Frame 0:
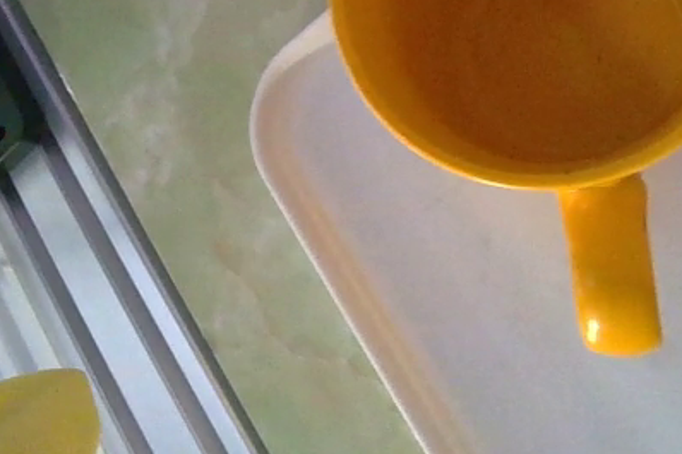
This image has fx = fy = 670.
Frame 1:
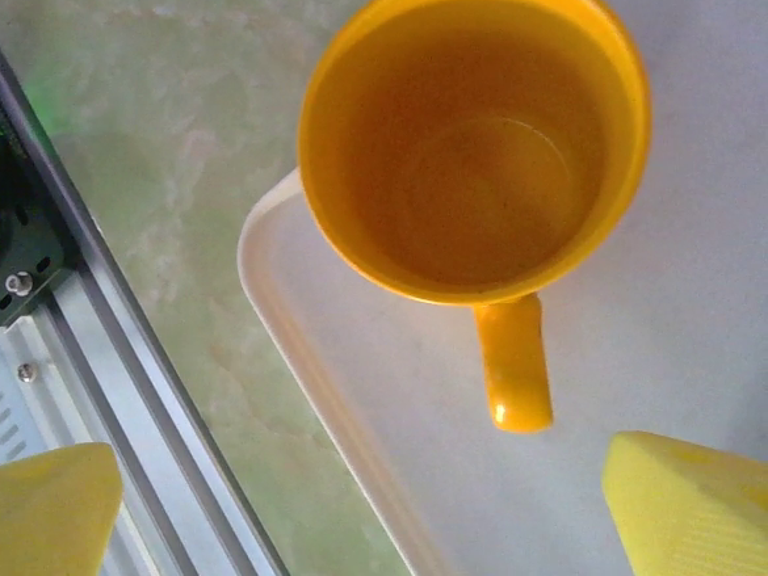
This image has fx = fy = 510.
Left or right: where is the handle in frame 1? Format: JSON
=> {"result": "right"}
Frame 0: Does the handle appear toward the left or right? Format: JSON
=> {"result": "right"}
